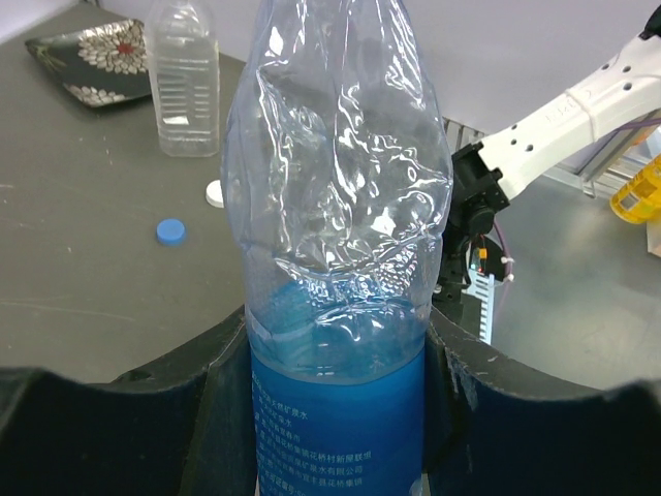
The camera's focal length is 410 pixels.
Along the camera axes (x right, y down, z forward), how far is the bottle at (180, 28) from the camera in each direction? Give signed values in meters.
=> (-0.171, -0.242, 0.439)
